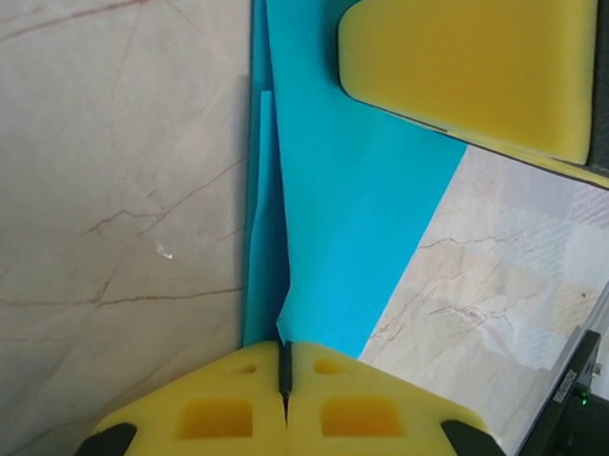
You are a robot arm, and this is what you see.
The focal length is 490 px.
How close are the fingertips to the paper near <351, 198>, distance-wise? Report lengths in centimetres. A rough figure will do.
4 cm.
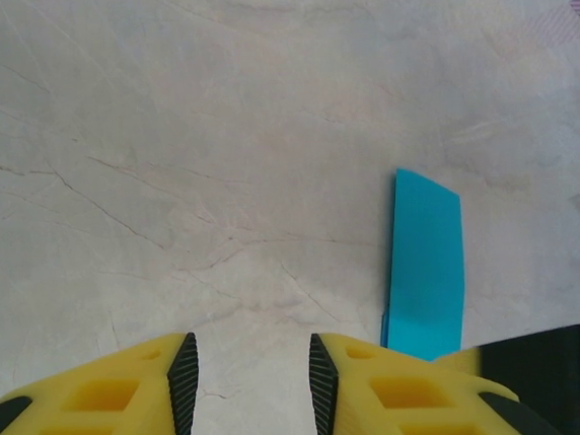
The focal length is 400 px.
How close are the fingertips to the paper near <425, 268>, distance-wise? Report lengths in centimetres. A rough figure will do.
25 cm.
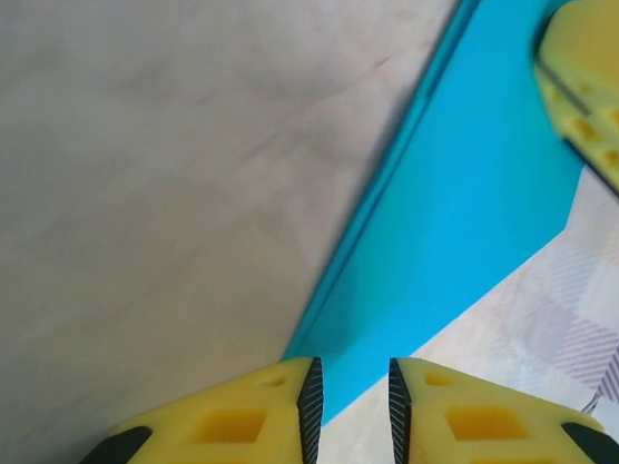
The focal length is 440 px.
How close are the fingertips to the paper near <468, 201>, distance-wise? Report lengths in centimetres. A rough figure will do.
5 cm.
